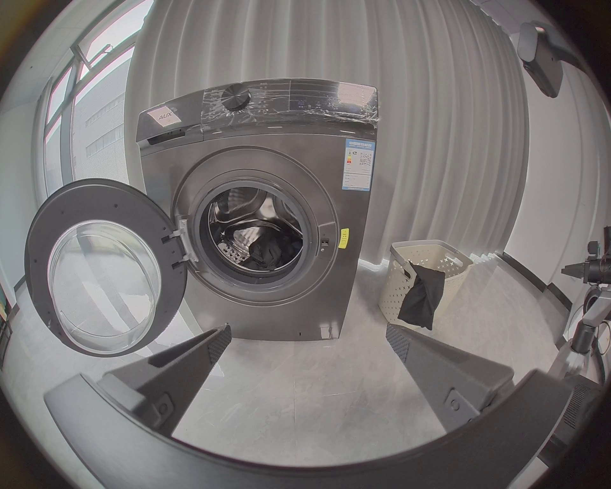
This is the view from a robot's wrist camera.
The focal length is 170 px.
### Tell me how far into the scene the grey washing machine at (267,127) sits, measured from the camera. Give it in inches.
Depth: 11.3 in.

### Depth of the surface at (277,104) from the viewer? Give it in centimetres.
It's 26.3 cm away.

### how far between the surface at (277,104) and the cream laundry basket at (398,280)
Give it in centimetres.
I'd say 70.7 cm.

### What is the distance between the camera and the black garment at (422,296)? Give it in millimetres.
It's 477 mm away.

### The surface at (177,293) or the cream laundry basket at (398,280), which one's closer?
The surface at (177,293) is the nearer one.

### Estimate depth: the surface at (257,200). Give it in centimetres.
Estimated at 64.1 cm.

